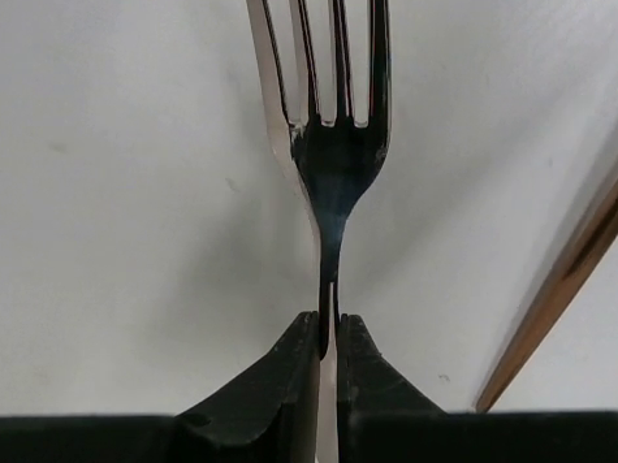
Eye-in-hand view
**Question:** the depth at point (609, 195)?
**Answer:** About 13 cm.

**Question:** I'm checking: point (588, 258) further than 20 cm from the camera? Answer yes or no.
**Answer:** No.

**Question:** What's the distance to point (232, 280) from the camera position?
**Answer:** About 16 cm.

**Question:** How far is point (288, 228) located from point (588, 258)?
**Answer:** About 9 cm.

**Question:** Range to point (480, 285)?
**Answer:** About 15 cm.

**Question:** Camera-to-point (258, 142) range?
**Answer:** About 13 cm.

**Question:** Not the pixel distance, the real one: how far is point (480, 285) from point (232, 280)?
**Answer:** About 8 cm.

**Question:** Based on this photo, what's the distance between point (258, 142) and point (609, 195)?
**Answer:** About 9 cm.

